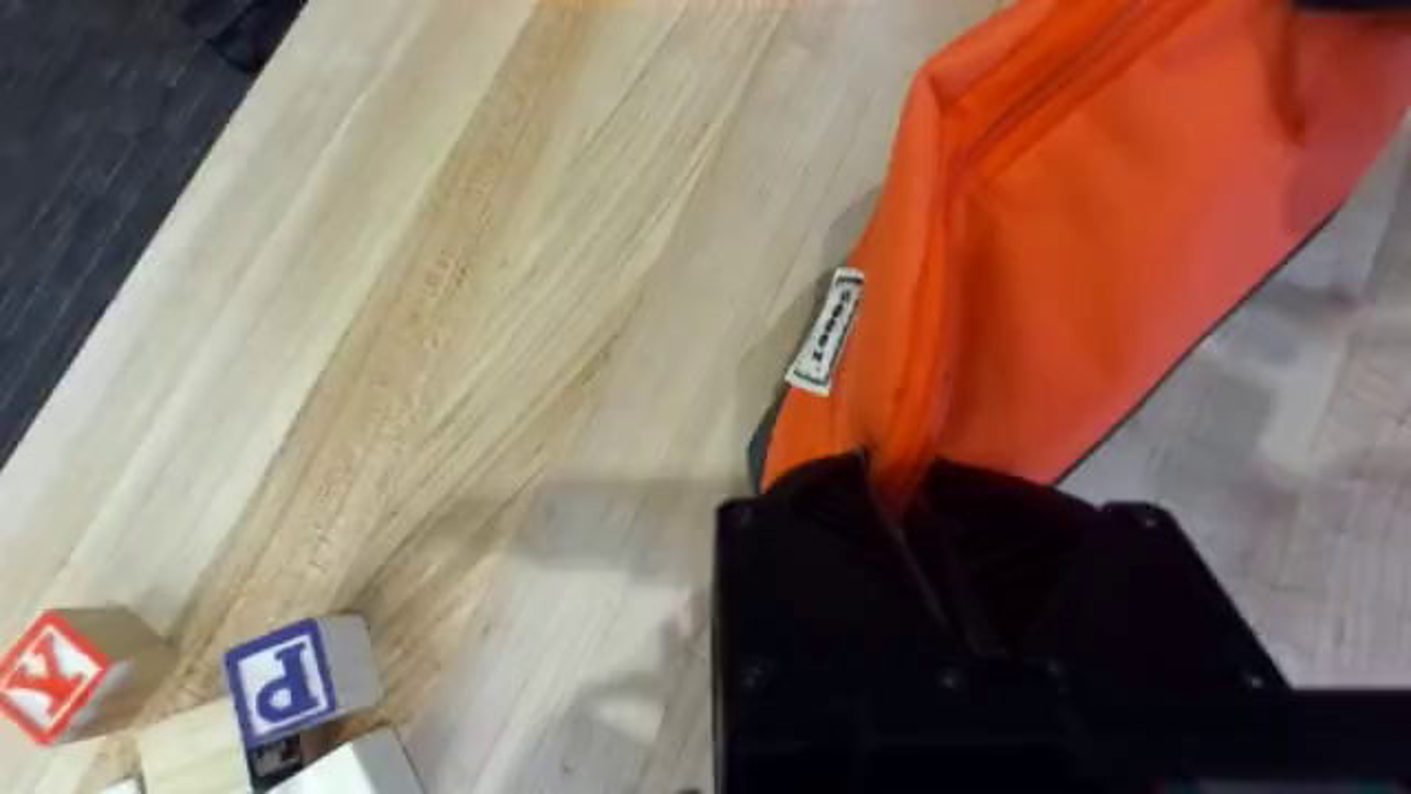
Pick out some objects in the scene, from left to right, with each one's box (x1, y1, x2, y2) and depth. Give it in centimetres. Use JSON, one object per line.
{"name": "wooden letter block", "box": [0, 607, 174, 745], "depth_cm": 23.7}
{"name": "wooden letter block", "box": [225, 615, 381, 748], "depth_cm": 23.4}

